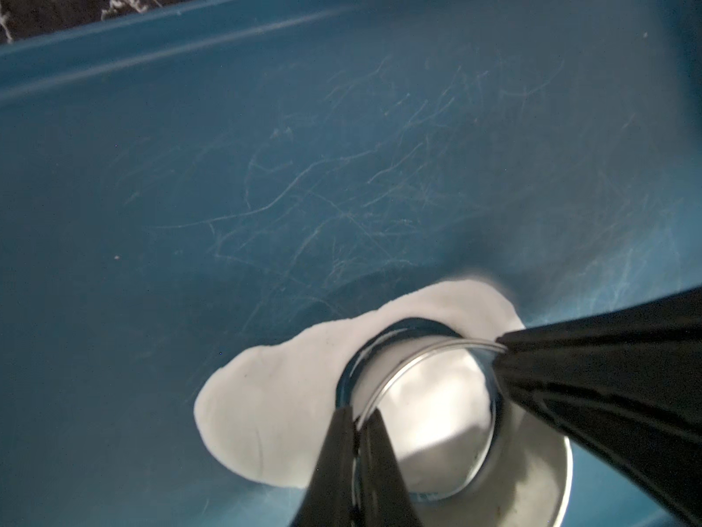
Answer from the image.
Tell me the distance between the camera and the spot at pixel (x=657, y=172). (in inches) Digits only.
5.2
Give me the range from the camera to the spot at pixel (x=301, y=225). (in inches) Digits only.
4.6
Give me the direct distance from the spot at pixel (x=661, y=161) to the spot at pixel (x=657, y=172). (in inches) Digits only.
0.2
